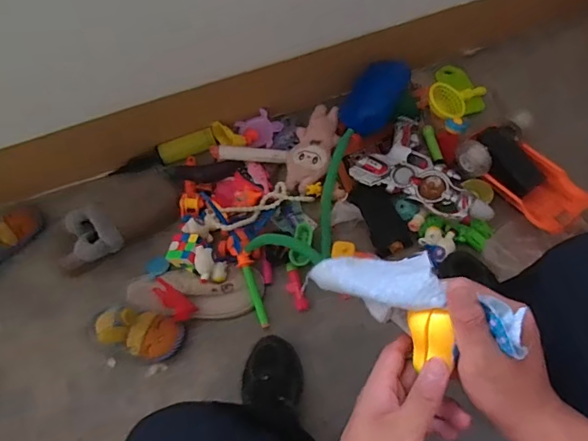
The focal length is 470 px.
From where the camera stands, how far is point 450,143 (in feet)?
2.989

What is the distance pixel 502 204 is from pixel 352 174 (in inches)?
11.62

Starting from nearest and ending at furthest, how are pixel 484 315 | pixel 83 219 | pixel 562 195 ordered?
pixel 484 315
pixel 562 195
pixel 83 219

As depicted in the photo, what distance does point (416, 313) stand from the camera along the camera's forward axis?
1.109ft

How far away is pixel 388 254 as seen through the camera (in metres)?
0.878

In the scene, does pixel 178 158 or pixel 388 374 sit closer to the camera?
pixel 388 374

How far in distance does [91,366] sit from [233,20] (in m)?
0.725

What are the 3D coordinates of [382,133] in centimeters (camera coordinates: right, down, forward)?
(18.0, -17.7, 93.7)

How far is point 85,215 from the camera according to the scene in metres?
0.918

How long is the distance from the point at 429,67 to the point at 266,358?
0.754 m

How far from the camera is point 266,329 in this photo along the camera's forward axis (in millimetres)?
862

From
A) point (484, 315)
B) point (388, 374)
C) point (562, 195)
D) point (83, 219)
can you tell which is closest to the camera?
point (484, 315)

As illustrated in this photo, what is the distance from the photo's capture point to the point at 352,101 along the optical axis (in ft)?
3.187

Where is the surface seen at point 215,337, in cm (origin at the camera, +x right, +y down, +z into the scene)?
(-14.8, 22.2, 89.9)

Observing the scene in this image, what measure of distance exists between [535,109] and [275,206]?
2.081 feet

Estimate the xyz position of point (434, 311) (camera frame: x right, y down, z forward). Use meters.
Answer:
(0.101, 0.066, 0.331)

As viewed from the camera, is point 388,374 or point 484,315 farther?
point 388,374

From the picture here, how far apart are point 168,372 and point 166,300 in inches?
5.10

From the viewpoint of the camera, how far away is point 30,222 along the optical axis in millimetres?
993

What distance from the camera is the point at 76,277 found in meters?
0.917

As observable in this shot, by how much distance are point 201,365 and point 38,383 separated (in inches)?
12.14

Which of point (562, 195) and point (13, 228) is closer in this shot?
point (562, 195)

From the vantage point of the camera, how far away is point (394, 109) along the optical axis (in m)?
0.928
